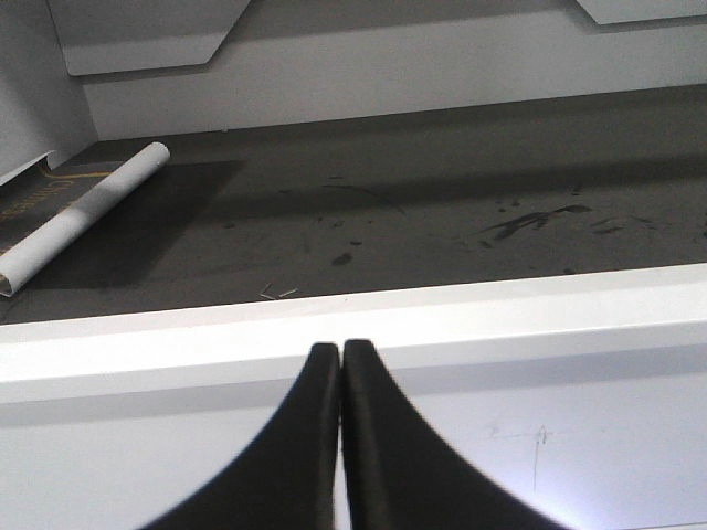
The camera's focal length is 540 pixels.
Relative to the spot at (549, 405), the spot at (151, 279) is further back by 11.1 centimeters.
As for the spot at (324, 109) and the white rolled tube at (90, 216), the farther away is the spot at (324, 109).
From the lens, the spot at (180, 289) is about 48.3 centimeters away.
